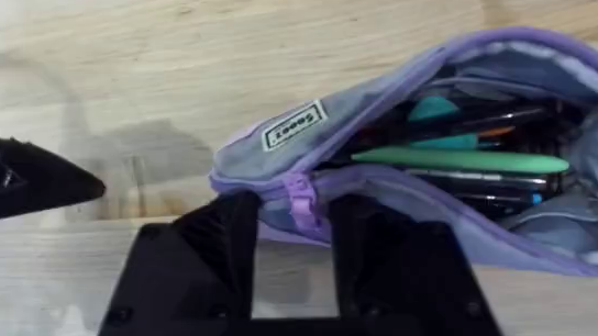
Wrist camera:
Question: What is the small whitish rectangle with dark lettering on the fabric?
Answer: It is a label sewn onto the fabric.

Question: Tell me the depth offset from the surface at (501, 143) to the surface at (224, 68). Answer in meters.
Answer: 0.054 metres behind.

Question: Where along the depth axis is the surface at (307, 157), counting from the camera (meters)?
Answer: It's roughly 0.201 metres from the lens.

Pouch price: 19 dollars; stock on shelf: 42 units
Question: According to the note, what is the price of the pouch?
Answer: The pouch is priced at 19 dollars.

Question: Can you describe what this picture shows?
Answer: A black gripper is positioned at the zipper end of an open grayish-blue pouch with purple trim, which holds pens and other items on a light wooden surface.

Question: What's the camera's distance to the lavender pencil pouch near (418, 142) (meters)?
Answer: Estimated at 0.229 metres.

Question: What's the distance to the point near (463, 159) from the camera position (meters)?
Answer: That's 0.223 metres.

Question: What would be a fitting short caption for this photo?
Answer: Gripper at an open pouch

